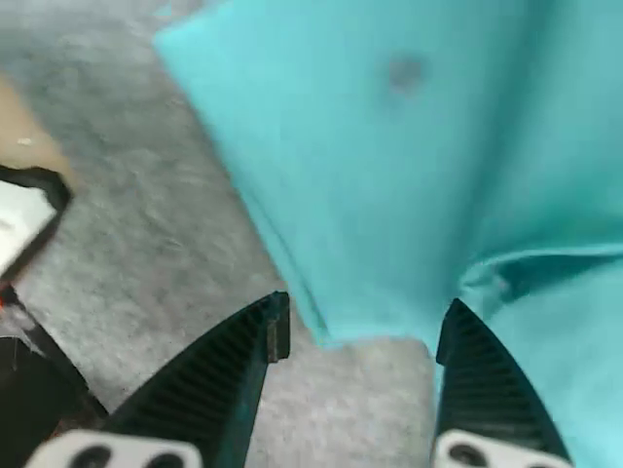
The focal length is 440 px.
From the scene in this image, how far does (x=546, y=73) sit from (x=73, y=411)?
0.800 feet

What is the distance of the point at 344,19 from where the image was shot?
115mm

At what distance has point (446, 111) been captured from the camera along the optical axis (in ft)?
0.42

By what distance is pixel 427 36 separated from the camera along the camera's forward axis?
0.382ft

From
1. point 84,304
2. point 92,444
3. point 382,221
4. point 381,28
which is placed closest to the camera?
point 92,444

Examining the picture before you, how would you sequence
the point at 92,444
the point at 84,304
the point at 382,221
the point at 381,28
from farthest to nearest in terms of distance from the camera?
the point at 84,304 > the point at 382,221 > the point at 381,28 > the point at 92,444

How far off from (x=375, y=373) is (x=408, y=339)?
2.5 cm

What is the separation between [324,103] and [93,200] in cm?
8.7

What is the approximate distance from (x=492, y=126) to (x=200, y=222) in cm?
10.0

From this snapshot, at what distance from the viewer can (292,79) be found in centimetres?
12.5

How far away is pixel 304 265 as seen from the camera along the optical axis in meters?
0.16

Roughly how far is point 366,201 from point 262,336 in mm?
57

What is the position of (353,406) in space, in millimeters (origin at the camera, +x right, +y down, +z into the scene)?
(16, 81, 208)

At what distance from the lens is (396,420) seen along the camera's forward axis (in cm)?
21.2

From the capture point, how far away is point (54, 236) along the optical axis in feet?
0.53

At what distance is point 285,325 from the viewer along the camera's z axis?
0.424 feet

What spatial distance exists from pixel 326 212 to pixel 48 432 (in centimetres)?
16.6

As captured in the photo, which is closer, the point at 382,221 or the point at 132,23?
the point at 132,23

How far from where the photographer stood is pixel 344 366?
7.57 inches

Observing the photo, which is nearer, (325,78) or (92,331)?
(325,78)

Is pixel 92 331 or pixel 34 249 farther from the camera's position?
pixel 92 331

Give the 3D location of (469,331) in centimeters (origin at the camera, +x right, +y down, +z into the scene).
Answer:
(3.8, 2.5, 11.3)

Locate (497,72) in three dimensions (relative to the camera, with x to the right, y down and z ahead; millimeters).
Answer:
(48, -44, 120)
